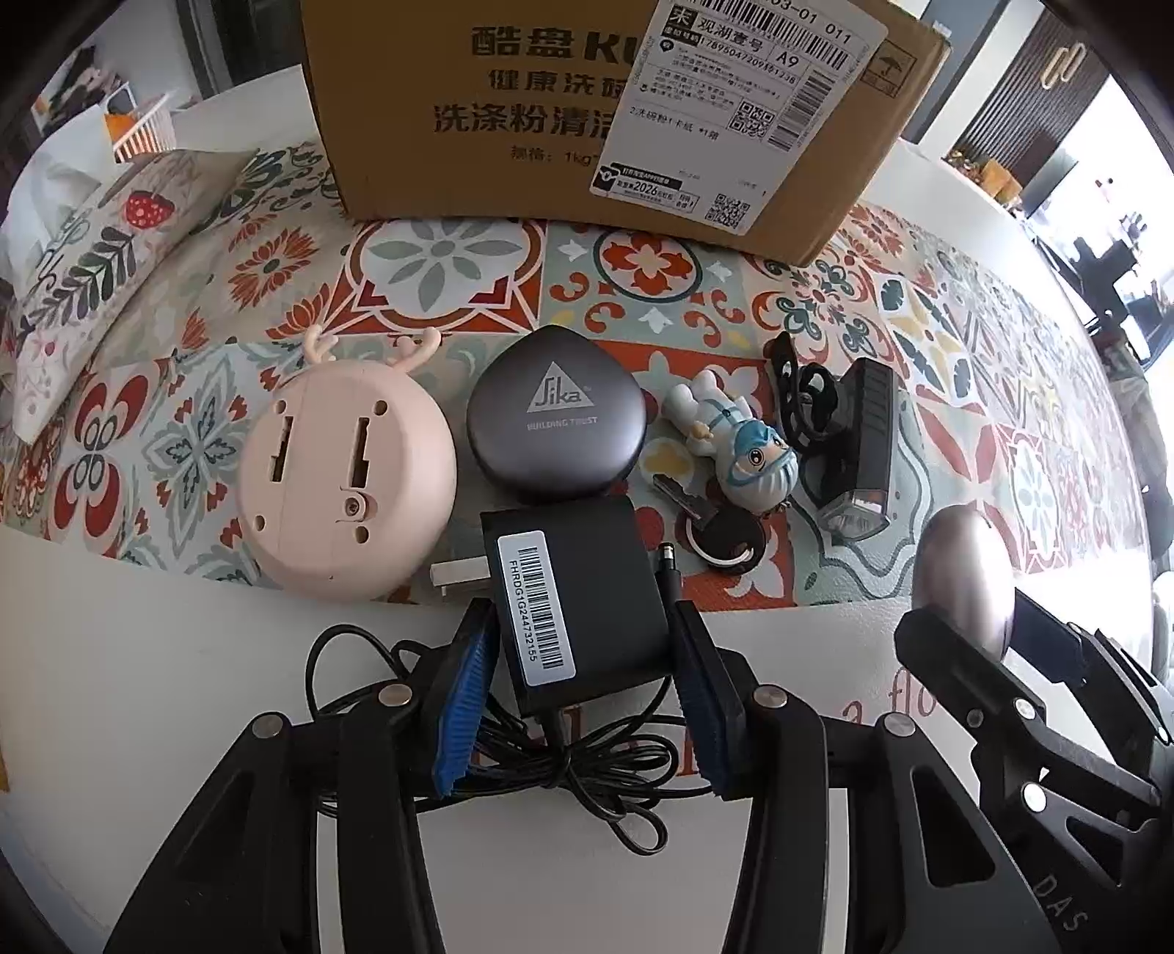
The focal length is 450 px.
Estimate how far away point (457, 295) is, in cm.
16.6
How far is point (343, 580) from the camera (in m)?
0.10
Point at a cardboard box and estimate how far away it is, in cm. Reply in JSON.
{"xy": [434, 144], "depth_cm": 13.3}
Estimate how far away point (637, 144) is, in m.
0.14
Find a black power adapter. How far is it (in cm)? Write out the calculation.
Pixel: (585, 630)
Edge pixels: (553, 505), (600, 695)
Apparent size = √((600 − 553)² + (695 − 505)²) = 196 px
Actual size ≈ 5.0 cm
Depth = focal length × actual size ÷ apparent size = 450 × 5.0 ÷ 196 = 11.5 cm
